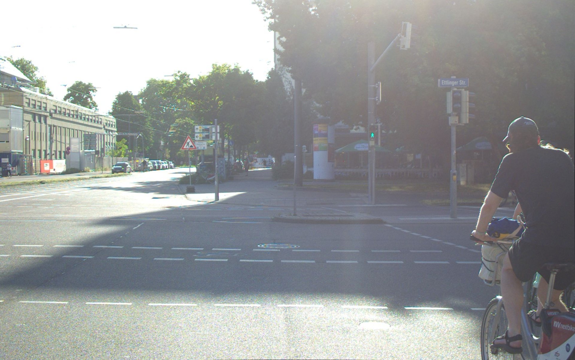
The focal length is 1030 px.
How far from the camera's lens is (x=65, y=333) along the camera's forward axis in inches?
371

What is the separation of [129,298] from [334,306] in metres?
2.33

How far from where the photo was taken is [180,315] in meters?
10.6

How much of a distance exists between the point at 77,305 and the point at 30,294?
102 cm

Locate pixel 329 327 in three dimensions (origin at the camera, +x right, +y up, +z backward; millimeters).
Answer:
(418, -1433, -9812)

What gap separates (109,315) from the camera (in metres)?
10.4

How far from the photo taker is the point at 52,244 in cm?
1843

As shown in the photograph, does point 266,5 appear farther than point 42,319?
Yes

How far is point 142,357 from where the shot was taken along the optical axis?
827 centimetres

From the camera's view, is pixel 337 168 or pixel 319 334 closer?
pixel 319 334

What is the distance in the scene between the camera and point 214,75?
253 ft

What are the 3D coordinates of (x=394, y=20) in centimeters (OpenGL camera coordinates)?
(468, 666, -4410)

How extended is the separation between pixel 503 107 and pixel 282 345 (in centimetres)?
3530

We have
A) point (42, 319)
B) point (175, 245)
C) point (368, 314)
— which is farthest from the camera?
point (175, 245)

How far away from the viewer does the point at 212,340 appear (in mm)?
9147

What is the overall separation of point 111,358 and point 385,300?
14.9 ft

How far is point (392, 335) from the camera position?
955 cm

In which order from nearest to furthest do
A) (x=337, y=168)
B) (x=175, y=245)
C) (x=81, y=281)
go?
(x=81, y=281), (x=175, y=245), (x=337, y=168)

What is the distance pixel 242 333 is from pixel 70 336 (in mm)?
1568

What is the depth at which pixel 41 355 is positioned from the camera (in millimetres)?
8326

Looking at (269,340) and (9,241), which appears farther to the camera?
(9,241)

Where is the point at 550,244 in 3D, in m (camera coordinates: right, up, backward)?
(1.52, -0.39, -5.90)

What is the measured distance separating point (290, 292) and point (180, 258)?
4.25 meters
